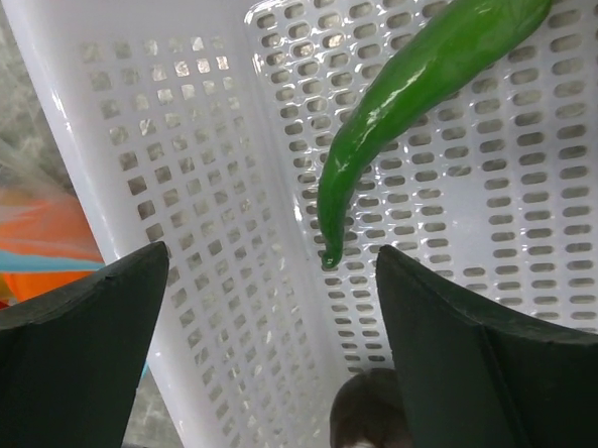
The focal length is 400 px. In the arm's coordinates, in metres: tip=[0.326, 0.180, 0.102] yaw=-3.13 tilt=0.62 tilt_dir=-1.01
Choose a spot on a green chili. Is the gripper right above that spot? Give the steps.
Green chili: at (504, 5)
Spot straight below the gripper: (318, 199)
Error right in the image ≈ 0.071 m
Error up in the image ≈ 0.087 m
Image right, in the arm's axes = (cos(yaw), sin(yaw)) = (cos(-3.13), sin(-3.13)) = (-1.000, -0.012)
Image up, in the arm's axes = (-sin(yaw), cos(yaw)) = (0.012, -1.000)
Move = error right × image right + error up × image up = 0.071 × (-1.000, -0.012) + 0.087 × (0.012, -1.000) = (-0.070, -0.088) m
Goal = tip + move = (0.326, 0.180) + (-0.070, -0.088) = (0.256, 0.092) m
Length of the move = √((-0.070)² + (-0.088)²) = 0.112 m
Lined up (within 0.02 m)? 0.112 ≥ 0.02, so no
